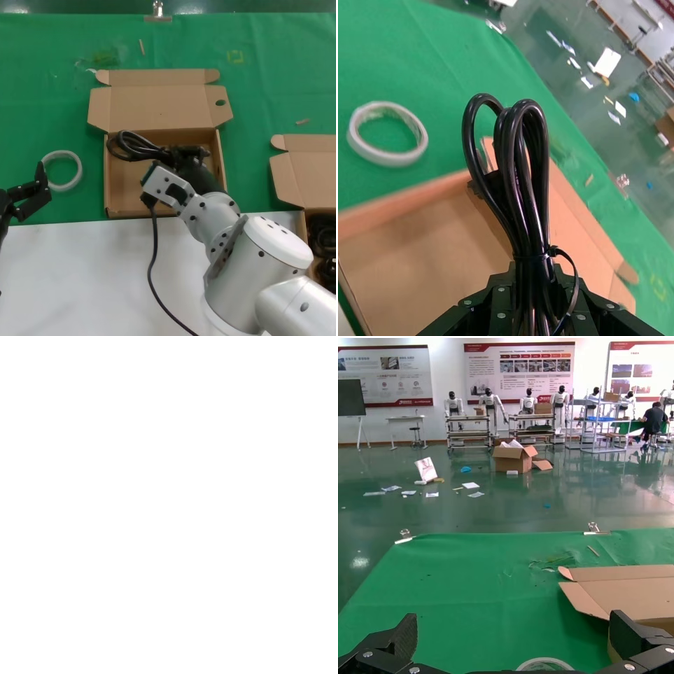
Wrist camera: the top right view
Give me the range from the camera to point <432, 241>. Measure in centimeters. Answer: ~30.6 centimeters
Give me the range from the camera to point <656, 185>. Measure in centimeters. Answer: ~300.8 centimeters
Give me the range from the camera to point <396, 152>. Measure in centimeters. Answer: ~34.9 centimeters
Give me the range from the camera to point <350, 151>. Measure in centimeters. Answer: ~31.6 centimeters
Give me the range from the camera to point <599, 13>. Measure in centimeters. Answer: ~650.7 centimeters
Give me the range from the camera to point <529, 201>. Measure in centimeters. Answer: ~12.8 centimeters
